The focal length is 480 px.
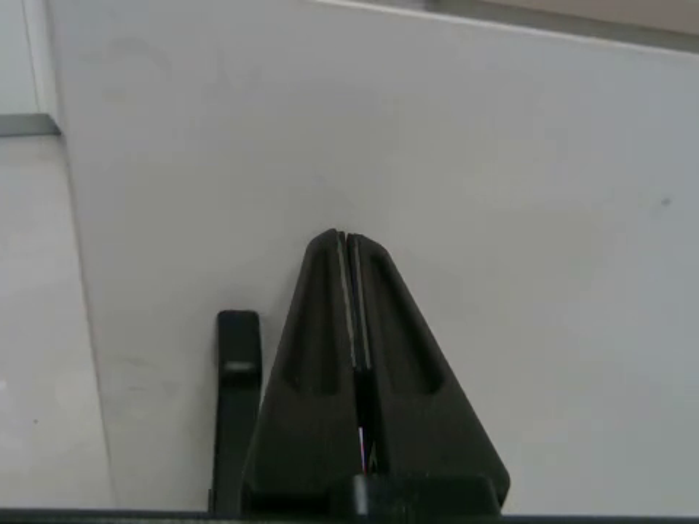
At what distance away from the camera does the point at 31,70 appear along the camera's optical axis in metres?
1.701

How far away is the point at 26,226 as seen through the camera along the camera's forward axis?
4.368 ft

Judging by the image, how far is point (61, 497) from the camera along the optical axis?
70.7 cm

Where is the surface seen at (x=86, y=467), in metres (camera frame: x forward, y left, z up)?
(0.767, 0.452, -0.355)

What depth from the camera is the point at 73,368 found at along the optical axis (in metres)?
0.945

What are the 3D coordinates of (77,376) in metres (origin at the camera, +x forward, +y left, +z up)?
(0.933, 0.568, -0.239)

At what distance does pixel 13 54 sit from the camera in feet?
5.424

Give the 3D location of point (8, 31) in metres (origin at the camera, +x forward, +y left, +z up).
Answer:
(1.623, 1.270, 0.862)

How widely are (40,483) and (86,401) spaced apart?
0.594ft

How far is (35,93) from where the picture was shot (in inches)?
66.72

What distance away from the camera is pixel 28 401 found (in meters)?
0.857

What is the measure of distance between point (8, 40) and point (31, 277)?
1075mm

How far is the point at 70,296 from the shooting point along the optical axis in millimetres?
1121

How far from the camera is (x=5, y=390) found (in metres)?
0.869
